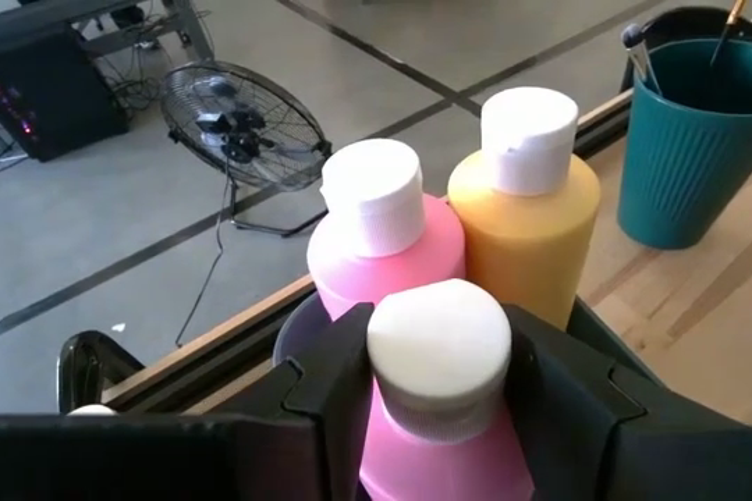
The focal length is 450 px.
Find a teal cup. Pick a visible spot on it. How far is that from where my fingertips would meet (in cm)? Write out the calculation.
Where the fingertips would meet: pixel (437, 333), depth: about 11.0 cm
Teal cup: pixel (706, 130), depth: about 21.5 cm
Forward = object depth - fingertip depth = 21.5 - 11.0 = 10.5 cm
Right of the fingertips: about 14.0 cm
Down from the fingertips: about -7.9 cm
Total distance = sqrt(forward^2 + right^2 + down^2) = sqrt(10.5^2 + 14.0^2 + (-7.9)^2) = 19.2 cm
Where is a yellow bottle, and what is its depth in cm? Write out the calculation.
Location: (524, 187)
Edges: (451, 179), (594, 219)
Size in pixels = sqrt((594 - 451)^2 + (219 - 179)^2) = 148 px
Physical size: about 4.8 cm
Depth = focal length * physical size / size in pixels = 450 * 4.8 / 148 = 14.6 cm
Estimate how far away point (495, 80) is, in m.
2.19
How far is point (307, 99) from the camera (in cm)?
227.9
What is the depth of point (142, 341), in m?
1.37
